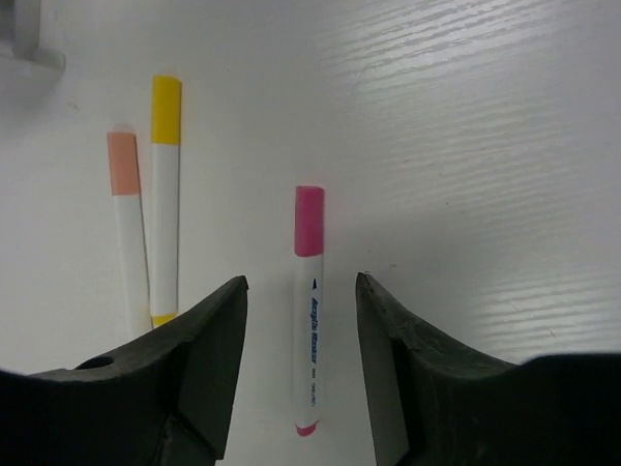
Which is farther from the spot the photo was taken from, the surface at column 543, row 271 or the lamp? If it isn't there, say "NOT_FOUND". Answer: NOT_FOUND
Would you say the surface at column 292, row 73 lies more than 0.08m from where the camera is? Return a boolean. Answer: true
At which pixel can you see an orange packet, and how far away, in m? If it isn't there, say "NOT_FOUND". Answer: NOT_FOUND
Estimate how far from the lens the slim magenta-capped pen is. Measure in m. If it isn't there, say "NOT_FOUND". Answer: 0.193
